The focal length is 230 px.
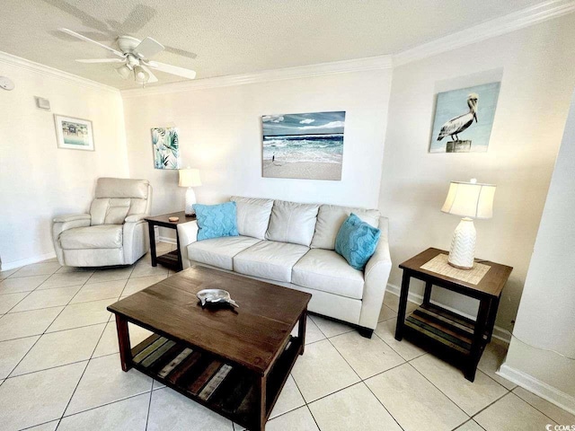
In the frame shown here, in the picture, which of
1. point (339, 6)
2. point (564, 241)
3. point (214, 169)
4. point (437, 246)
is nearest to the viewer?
point (564, 241)

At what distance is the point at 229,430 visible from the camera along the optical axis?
1.10m

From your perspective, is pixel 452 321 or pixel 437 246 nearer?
pixel 452 321

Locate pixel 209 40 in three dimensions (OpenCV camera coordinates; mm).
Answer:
(-693, -1558, 2068)

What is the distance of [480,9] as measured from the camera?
1.55m

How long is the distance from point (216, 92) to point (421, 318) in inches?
130

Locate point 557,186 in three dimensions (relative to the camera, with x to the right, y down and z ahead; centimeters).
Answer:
(139, -15, 120)

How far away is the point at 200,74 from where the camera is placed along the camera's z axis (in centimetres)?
283

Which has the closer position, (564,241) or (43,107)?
(564,241)

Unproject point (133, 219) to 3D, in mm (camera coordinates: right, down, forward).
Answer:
(-1807, 47, 2721)

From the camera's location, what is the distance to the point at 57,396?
123cm

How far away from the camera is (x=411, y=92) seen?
2.11m

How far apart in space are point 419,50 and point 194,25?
74.7 inches

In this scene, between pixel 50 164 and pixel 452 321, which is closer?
pixel 452 321

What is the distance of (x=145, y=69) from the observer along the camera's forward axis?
2.02 metres

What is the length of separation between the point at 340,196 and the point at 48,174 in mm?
3583

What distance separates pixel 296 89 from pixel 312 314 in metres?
2.36

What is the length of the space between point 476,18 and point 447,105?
0.56 meters

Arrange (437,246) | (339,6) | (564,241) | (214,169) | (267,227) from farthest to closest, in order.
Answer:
1. (214,169)
2. (267,227)
3. (437,246)
4. (339,6)
5. (564,241)

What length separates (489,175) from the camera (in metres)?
1.77

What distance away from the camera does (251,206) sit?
272cm

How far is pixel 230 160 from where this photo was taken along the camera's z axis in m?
3.08

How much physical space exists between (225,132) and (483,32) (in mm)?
2625
